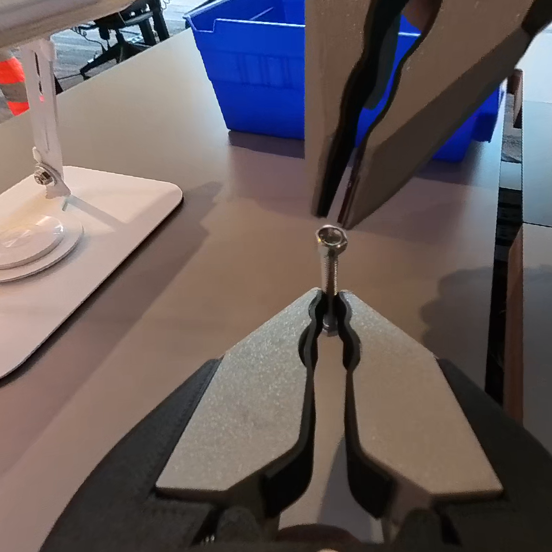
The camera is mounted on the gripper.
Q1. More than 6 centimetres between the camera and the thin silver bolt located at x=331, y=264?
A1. Yes

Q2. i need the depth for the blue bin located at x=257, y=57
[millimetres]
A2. I'd say 372 millimetres.

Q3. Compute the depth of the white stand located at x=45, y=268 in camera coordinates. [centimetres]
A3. 30.2 centimetres from the camera.

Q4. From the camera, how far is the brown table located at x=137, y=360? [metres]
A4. 0.231 metres, roughly.

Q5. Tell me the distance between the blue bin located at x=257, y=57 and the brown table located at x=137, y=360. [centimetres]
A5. 29.8 centimetres or so.

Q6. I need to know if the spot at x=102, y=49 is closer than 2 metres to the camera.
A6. No

